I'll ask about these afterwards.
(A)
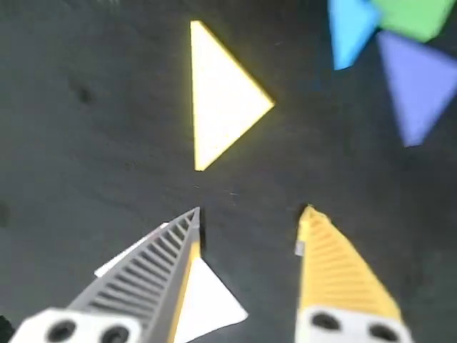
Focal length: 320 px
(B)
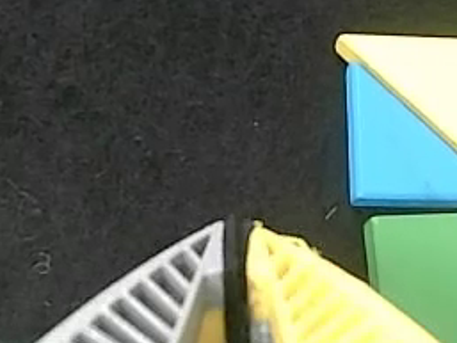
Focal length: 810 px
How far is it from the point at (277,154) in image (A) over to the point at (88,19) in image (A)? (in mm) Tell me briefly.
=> It's about 158 millimetres.
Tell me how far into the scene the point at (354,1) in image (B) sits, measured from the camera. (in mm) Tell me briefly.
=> Approximately 205 millimetres.
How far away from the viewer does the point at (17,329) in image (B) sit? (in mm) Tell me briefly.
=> Roughly 175 millimetres from the viewpoint.
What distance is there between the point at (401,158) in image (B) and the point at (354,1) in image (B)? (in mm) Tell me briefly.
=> Approximately 47 millimetres.
